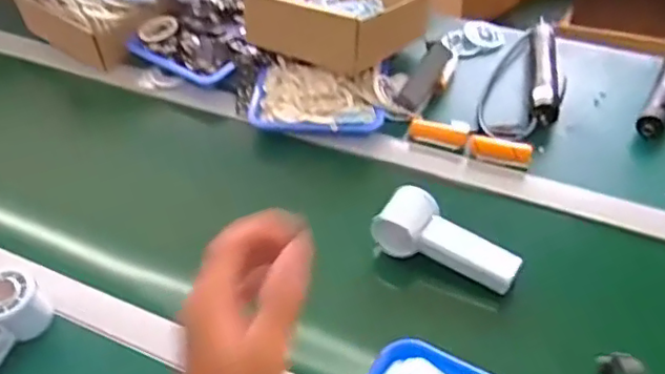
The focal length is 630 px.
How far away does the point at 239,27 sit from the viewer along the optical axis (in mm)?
918

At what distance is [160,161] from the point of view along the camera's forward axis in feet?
5.109

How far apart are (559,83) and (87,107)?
43.24 inches

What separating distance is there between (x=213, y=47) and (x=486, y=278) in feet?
1.669

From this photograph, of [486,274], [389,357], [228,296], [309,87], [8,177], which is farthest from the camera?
[8,177]

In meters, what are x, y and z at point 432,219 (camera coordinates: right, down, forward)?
(0.107, 0.035, 0.679)

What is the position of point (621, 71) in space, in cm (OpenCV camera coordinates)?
(39.5, -15.7, 88.5)

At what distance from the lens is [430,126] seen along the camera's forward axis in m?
0.804

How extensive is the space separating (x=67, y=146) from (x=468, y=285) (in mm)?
1183

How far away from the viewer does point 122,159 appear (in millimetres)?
1553

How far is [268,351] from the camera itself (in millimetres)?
347

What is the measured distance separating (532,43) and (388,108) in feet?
0.817

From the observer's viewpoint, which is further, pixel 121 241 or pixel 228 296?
pixel 121 241

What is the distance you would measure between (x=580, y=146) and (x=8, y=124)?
126.5 centimetres

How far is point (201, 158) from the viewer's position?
154.2cm

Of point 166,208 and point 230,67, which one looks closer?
point 230,67

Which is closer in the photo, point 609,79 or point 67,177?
point 609,79

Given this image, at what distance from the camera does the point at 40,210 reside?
5.105 feet

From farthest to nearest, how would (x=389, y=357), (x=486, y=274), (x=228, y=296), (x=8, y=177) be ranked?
(x=8, y=177)
(x=486, y=274)
(x=389, y=357)
(x=228, y=296)

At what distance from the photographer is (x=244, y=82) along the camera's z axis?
2.851 feet

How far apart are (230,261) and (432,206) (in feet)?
1.171

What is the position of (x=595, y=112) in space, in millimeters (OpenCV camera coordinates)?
(342, -96, 841)

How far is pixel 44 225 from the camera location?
157.1 cm
